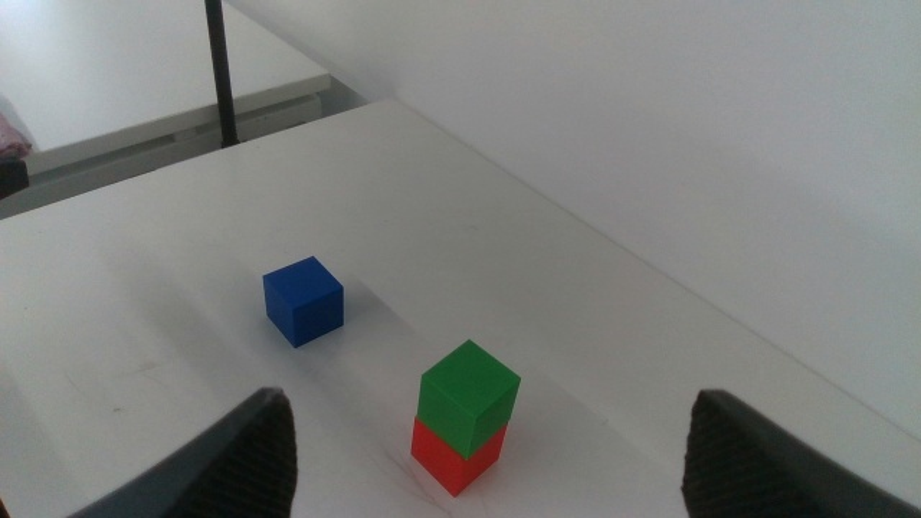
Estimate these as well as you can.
<question>Question for the scene: gripper goes 23 inches ahead in its facing direction — is the green cube near [468, 390] still beyond it?</question>
<answer>No</answer>
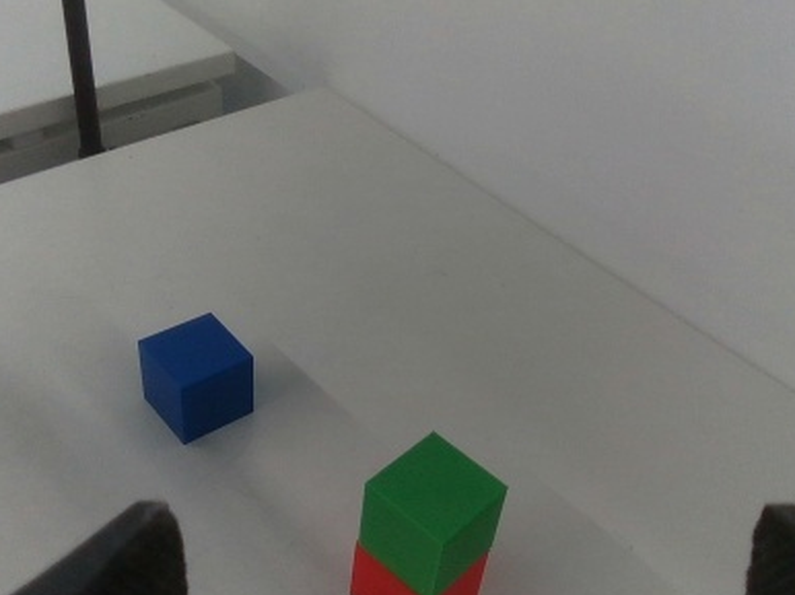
<question>Question for the scene: gripper goes 6 inches ahead in its facing direction — is the green cube near [433, 499] still beyond it?</question>
<answer>Yes</answer>
